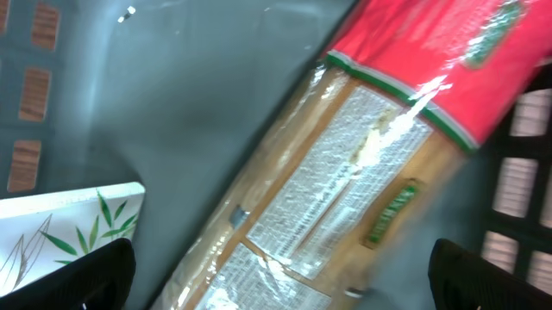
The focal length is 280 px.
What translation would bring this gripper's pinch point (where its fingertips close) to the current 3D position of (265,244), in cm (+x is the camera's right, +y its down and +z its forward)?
(-0.4, 0.3, 2.1)

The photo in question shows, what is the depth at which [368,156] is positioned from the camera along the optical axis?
0.348 feet

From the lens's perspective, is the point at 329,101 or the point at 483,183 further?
the point at 483,183

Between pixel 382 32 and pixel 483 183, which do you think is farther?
pixel 483 183

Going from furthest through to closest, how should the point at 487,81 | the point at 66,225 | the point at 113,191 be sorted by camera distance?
1. the point at 113,191
2. the point at 66,225
3. the point at 487,81

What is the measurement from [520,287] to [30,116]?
0.653 feet

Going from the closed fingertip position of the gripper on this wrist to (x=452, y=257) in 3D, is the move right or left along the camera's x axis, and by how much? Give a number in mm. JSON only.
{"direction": "right", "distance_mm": 50}

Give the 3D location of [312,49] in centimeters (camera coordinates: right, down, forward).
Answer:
(2.0, -5.9, 15.6)

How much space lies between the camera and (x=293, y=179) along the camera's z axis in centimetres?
11.5

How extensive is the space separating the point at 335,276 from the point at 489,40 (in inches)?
4.16

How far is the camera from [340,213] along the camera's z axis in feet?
0.362

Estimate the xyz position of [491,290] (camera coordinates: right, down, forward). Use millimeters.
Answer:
(49, 31, 63)

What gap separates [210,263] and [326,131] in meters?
0.079

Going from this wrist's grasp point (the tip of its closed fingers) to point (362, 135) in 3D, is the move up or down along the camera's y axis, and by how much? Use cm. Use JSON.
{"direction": "up", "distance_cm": 4.1}

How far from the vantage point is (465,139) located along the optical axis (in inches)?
4.14

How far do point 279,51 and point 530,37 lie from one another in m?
0.108

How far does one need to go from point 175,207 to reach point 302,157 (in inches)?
3.56

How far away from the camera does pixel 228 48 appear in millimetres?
158

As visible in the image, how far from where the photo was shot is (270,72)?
158mm

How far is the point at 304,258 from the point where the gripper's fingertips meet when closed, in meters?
0.024

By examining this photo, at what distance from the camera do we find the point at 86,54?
155 mm

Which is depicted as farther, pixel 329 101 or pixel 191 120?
pixel 191 120

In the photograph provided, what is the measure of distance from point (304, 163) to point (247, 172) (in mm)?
34

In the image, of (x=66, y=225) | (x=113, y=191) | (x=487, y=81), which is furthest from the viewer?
(x=113, y=191)

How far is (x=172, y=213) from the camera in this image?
164 millimetres

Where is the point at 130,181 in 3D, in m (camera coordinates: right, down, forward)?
(-0.086, 0.015, 0.164)

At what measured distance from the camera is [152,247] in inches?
6.51
